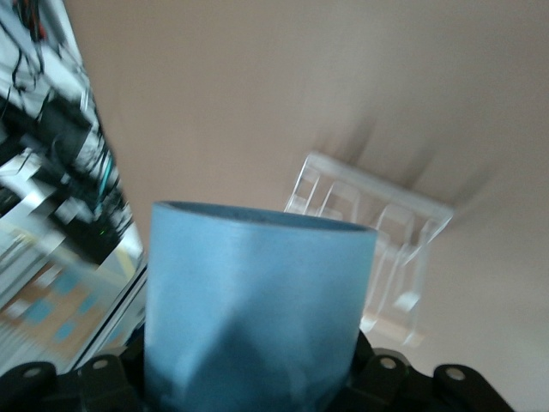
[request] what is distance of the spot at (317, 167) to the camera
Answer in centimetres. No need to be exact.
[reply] 51 centimetres
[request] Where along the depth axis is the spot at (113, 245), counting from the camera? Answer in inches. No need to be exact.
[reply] 41 inches
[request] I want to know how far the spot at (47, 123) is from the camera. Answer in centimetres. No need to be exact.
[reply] 69 centimetres
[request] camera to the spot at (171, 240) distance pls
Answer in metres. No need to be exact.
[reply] 0.13 metres
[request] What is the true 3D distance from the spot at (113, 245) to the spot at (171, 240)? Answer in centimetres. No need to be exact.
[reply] 103 centimetres
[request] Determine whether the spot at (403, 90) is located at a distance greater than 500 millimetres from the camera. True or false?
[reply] False
